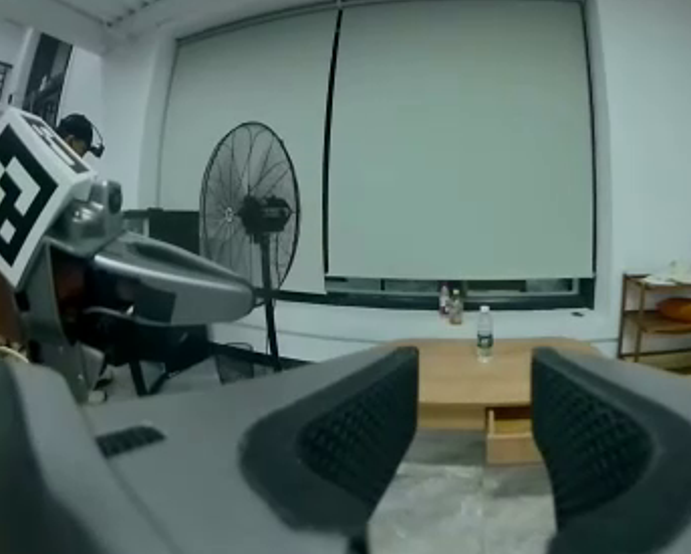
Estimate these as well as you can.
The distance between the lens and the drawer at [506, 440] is 0.81 m.
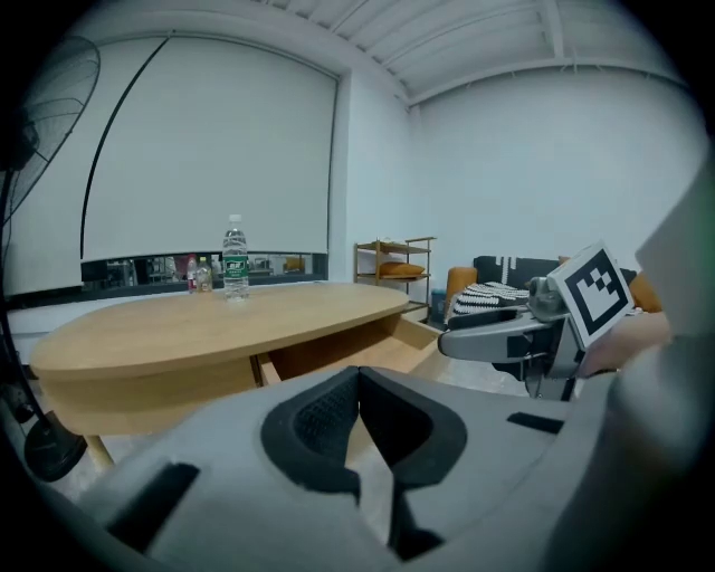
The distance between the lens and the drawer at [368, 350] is 0.39 m.
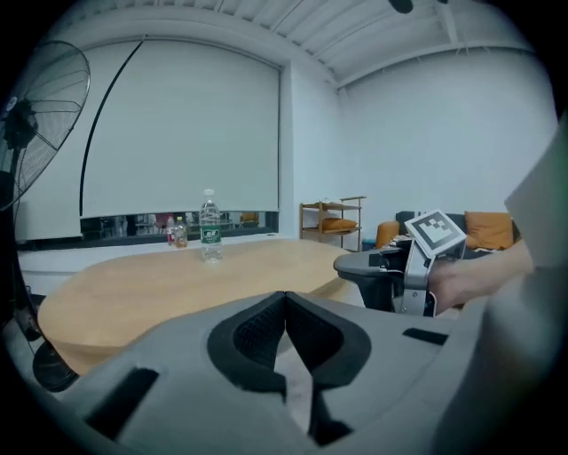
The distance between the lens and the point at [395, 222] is 1.16 m.
